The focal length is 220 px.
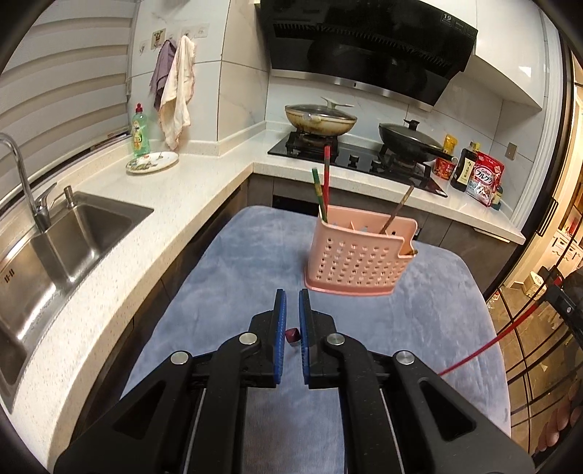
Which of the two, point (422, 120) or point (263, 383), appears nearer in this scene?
point (263, 383)

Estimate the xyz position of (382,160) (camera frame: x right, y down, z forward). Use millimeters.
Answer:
(422, -354, 947)

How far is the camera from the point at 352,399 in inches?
1.84

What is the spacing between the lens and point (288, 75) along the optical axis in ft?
3.146

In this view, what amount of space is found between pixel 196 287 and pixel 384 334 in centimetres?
34.0

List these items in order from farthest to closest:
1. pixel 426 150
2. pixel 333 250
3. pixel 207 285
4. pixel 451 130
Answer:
1. pixel 451 130
2. pixel 426 150
3. pixel 207 285
4. pixel 333 250

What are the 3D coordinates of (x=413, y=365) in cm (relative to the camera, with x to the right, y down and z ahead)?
(3.9, 4.2, 5.6)

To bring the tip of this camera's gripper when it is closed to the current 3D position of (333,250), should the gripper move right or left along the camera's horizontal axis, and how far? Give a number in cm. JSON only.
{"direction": "right", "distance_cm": 6.5}

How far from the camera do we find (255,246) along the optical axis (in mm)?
475

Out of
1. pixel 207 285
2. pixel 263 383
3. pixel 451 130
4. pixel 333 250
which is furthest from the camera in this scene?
pixel 451 130

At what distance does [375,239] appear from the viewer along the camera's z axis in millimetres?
322

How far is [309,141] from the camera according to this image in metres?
0.926

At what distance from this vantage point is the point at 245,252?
0.457 m

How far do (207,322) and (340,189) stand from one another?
1.933ft

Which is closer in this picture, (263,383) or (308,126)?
(263,383)

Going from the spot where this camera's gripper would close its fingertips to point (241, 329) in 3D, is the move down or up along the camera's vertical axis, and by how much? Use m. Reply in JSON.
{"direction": "down", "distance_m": 0.108}

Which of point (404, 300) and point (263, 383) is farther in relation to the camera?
point (404, 300)

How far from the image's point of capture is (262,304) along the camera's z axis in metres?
0.362

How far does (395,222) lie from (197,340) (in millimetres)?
385

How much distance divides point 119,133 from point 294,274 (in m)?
0.922

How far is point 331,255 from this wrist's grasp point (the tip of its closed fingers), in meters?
0.230

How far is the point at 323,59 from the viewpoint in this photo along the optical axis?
824 millimetres

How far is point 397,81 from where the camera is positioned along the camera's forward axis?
823 millimetres

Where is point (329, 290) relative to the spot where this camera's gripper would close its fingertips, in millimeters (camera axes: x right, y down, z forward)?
(69, 63, 272)

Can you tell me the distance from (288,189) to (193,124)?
1.411ft

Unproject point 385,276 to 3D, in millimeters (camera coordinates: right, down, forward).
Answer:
(171, 73, 382)

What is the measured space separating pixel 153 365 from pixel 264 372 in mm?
293
